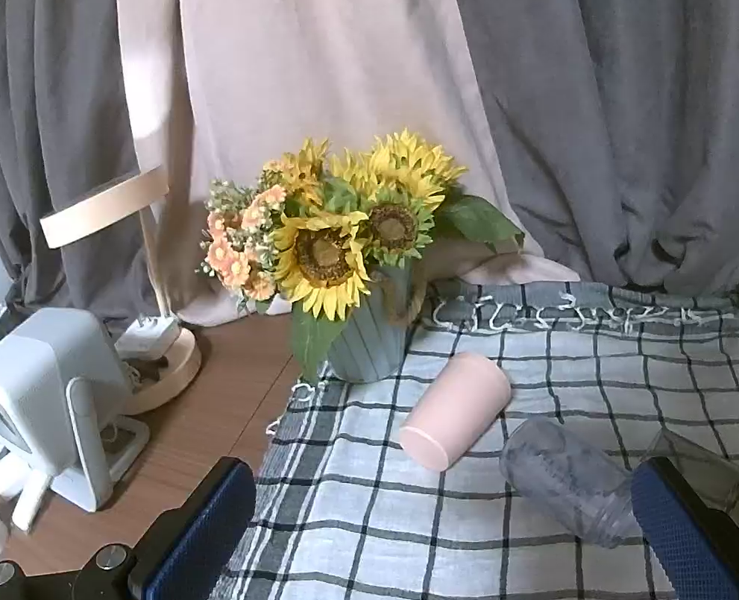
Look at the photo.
**the depth at the spot at pixel x=547, y=216?**
Somewhere near 60.0 centimeters.

**I want to know how far the pink cup is from the camera.**
That's 39.9 centimeters.

**Are the camera and the lamp separated by more than 19 centimeters? Return a boolean.**
True

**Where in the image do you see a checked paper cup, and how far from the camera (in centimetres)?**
There isn't a checked paper cup in this view.

